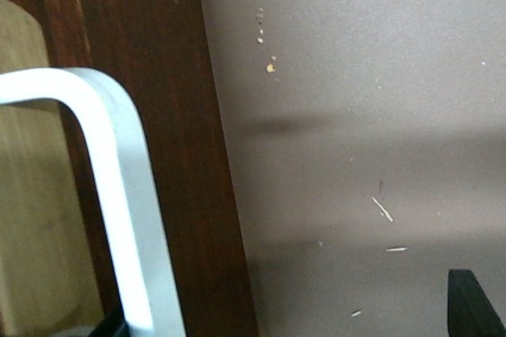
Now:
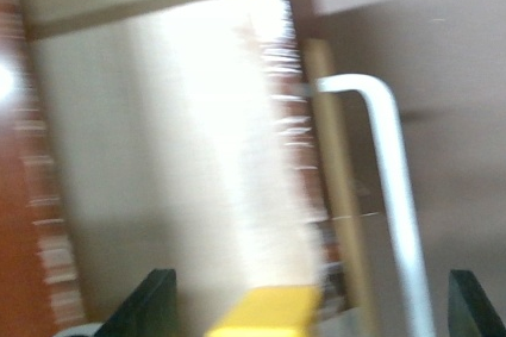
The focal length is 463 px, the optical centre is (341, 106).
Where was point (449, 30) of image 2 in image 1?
out of view
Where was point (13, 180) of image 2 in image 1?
out of view
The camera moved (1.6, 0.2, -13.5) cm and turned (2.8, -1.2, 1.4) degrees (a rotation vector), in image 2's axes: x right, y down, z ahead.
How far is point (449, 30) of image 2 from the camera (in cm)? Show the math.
In image 1: out of view, so can't triangulate
Depth ≈ 35.7 cm
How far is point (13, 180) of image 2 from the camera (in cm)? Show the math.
In image 1: out of view, so can't triangulate
Depth ≈ 20.7 cm
